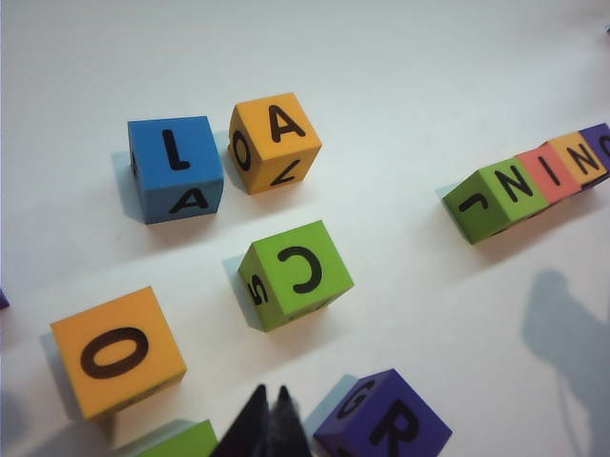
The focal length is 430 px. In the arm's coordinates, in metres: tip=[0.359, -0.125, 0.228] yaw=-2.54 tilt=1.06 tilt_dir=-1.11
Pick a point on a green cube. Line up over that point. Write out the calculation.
Green cube: at (195, 442)
Going straight down, the gripper lands at: (210, 455)
Offset right in the image ≈ -0.011 m
Offset up in the image ≈ 0.002 m
Image right, in the arm's axes = (cos(yaw), sin(yaw)) = (cos(-2.54), sin(-2.54)) = (-0.824, -0.566)
Image up, in the arm's axes = (-sin(yaw), cos(yaw)) = (0.566, -0.824)
Move = offset right × image right + offset up × image up = -0.011 × (-0.824, -0.566) + 0.002 × (0.566, -0.824) = (0.010, 0.005) m
Target = tip + move = (0.359, -0.125) + (0.010, 0.005) = (0.369, -0.120) m
Distance to move = √(0.010² + 0.005²) = 0.011 m
Already lined up (within 0.02 m)? 0.011 < 0.02, so yes
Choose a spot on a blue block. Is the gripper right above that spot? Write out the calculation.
Blue block: at (176, 167)
Going straight down, the gripper lands at: (210, 455)
Offset right in the image ≈ -0.048 m
Offset up in the image ≈ 0.155 m
Image right, in the arm's axes = (cos(yaw), sin(yaw)) = (cos(-2.54), sin(-2.54)) = (-0.824, -0.566)
Image up, in the arm's axes = (-sin(yaw), cos(yaw)) = (0.566, -0.824)
Move = offset right × image right + offset up × image up = -0.048 × (-0.824, -0.566) + 0.155 × (0.566, -0.824) = (0.127, -0.101) m
Target = tip + move = (0.359, -0.125) + (0.127, -0.101) = (0.486, -0.226) m
Distance to move = √(0.127² + (-0.101)²) = 0.162 m
Lined up (within 0.02 m)? 0.162 ≥ 0.02, so no
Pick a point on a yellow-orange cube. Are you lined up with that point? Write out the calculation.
Yellow-orange cube: at (119, 351)
Going straight down, the gripper lands at: (210, 455)
Offset right in the image ≈ -0.054 m
Offset up in the image ≈ 0.041 m
Image right, in the arm's axes = (cos(yaw), sin(yaw)) = (cos(-2.54), sin(-2.54)) = (-0.824, -0.566)
Image up, in the arm's axes = (-sin(yaw), cos(yaw)) = (0.566, -0.824)
Move = offset right × image right + offset up × image up = -0.054 × (-0.824, -0.566) + 0.041 × (0.566, -0.824) = (0.068, -0.003) m
Target = tip + move = (0.359, -0.125) + (0.068, -0.003) = (0.427, -0.128) m
Distance to move = √(0.068² + (-0.003)²) = 0.068 m
Lined up (within 0.02 m)? 0.068 ≥ 0.02, so no
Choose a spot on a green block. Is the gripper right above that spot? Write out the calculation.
Green block: at (293, 271)
Going straight down, the gripper lands at: (210, 455)
Offset right in the image ≈ 0.032 m
Offset up in the image ≈ 0.098 m
Image right, in the arm's axes = (cos(yaw), sin(yaw)) = (cos(-2.54), sin(-2.54)) = (-0.824, -0.566)
Image up, in the arm's axes = (-sin(yaw), cos(yaw)) = (0.566, -0.824)
Move = offset right × image right + offset up × image up = 0.032 × (-0.824, -0.566) + 0.098 × (0.566, -0.824) = (0.029, -0.099) m
Target = tip + move = (0.359, -0.125) + (0.029, -0.099) = (0.388, -0.224) m
Distance to move = √(0.029² + (-0.099)²) = 0.103 m
Lined up (within 0.02 m)? 0.103 ≥ 0.02, so no
